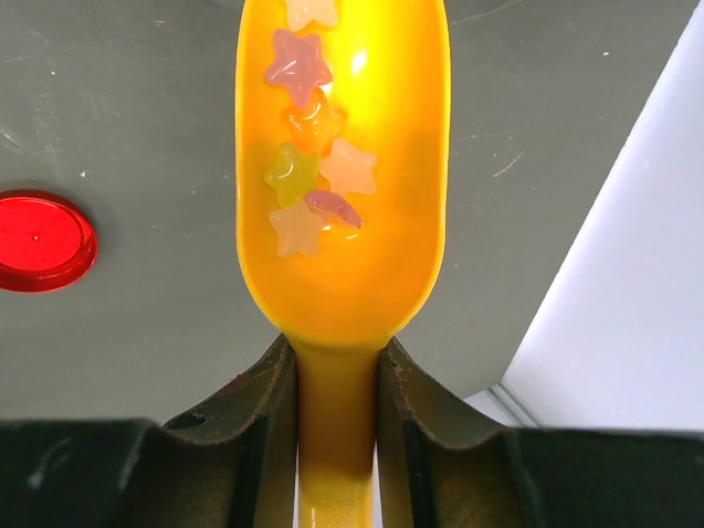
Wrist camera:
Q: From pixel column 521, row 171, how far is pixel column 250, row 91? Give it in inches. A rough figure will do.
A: 16in or so.
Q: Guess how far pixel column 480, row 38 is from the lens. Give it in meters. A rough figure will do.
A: Approximately 0.33m.
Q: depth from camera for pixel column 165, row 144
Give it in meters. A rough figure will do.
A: Looks like 0.26m.
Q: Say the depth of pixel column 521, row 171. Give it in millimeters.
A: About 450mm from the camera.
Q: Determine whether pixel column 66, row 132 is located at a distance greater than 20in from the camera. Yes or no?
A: no
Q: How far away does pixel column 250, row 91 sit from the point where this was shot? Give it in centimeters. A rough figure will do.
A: Pixel column 250, row 91 sits about 11cm away.
